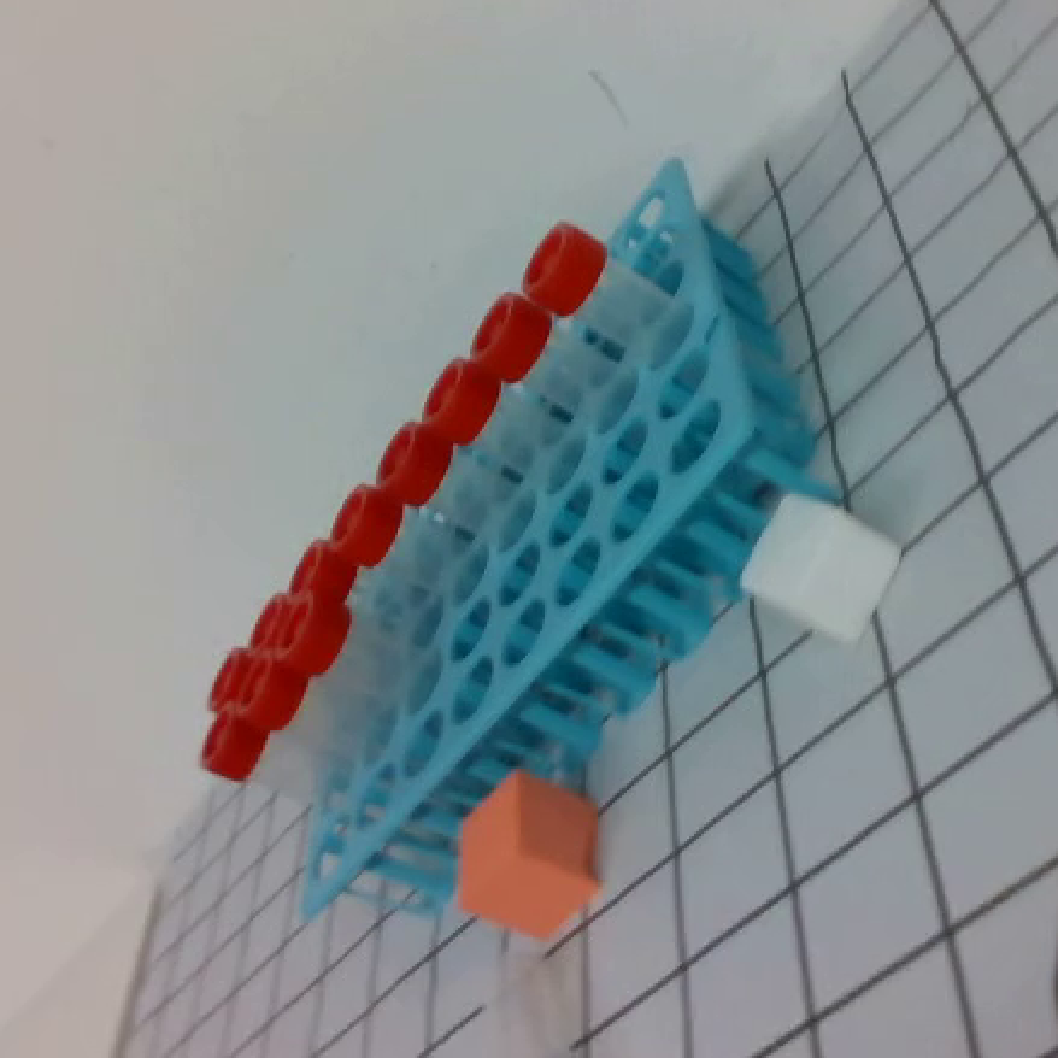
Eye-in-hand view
grip width for the small orange cube seen at (531, 839) - 2.0 in
true width of the cap seen at (514, 328) - 0.9 in
